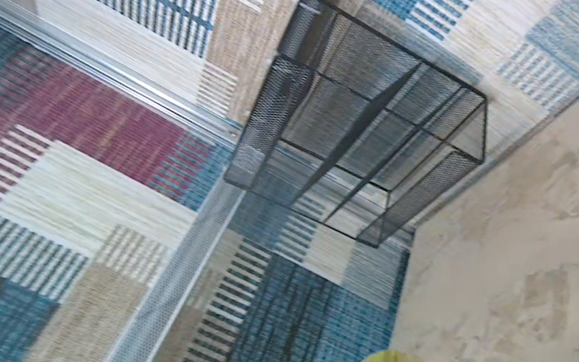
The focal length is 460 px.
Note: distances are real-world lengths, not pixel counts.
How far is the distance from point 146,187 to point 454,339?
579 mm

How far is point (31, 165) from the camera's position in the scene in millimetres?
860

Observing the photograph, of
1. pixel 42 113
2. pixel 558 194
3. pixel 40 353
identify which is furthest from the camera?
pixel 42 113

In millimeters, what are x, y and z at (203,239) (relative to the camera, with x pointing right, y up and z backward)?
(-133, -88, -837)

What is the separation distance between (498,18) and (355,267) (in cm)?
54.9

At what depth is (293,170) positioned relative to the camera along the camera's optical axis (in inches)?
37.40

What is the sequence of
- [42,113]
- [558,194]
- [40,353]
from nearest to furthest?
[558,194]
[40,353]
[42,113]

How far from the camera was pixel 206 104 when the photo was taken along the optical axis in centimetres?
93.2

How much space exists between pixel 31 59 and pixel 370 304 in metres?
0.750

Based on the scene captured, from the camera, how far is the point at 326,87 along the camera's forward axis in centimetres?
74.3

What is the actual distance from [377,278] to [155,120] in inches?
20.54

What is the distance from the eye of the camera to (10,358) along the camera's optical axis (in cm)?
74.8

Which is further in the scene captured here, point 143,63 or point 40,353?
point 143,63

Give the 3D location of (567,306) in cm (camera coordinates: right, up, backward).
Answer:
(27.9, -12.0, -42.5)

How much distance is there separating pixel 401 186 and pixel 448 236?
0.141m

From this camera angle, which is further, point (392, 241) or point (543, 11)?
point (392, 241)

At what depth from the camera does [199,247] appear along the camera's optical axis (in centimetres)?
83.7

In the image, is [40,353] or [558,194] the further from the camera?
[40,353]

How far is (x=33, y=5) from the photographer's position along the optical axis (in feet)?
2.978

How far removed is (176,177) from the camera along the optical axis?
3.021 ft

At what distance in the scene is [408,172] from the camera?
833mm

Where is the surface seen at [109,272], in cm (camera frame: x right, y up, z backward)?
(-27.0, -13.1, -82.4)

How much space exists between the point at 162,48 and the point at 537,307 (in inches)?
27.99
